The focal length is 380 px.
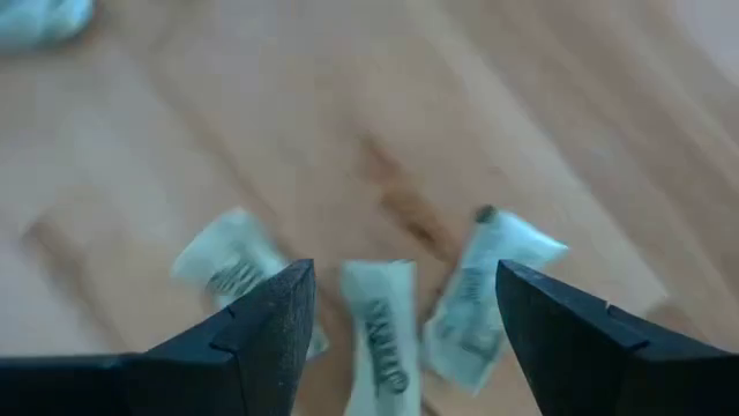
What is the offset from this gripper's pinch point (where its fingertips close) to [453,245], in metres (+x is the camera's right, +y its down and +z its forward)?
(0.016, -0.006, 0.022)

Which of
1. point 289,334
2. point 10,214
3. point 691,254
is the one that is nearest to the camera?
point 289,334

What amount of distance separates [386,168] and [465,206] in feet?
0.100

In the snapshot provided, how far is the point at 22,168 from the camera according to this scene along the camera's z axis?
0.488 feet

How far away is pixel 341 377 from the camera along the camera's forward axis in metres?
0.139

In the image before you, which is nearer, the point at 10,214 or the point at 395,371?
the point at 395,371

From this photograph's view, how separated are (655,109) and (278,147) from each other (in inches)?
4.97

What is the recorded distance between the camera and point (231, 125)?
137 millimetres

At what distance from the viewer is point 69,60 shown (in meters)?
0.142

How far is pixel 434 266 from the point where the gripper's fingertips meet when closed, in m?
0.025

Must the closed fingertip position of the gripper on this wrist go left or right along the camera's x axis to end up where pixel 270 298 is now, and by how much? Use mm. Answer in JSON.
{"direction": "left", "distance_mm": 33}

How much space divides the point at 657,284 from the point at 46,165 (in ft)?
0.753

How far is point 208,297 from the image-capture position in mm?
144

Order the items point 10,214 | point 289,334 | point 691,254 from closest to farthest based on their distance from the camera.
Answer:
point 289,334
point 691,254
point 10,214

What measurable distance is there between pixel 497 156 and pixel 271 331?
9.2cm

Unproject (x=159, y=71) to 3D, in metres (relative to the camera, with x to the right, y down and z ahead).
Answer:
(-0.080, -0.052, 0.138)

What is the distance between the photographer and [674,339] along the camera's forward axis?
0.204ft

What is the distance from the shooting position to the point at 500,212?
0.418 ft

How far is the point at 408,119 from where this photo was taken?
12.9 cm

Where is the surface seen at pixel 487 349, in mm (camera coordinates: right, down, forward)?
(38, 48, 128)

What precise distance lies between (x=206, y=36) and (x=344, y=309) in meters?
0.111

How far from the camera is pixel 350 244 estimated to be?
0.444ft

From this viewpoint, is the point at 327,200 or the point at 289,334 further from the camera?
the point at 327,200

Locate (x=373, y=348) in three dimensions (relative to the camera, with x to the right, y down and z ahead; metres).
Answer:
(-0.001, 0.048, 0.132)

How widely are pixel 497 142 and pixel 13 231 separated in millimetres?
193

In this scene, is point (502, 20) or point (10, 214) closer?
point (502, 20)

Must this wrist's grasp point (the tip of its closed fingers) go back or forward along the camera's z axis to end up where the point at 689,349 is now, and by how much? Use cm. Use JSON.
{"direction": "back", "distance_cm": 5.1}
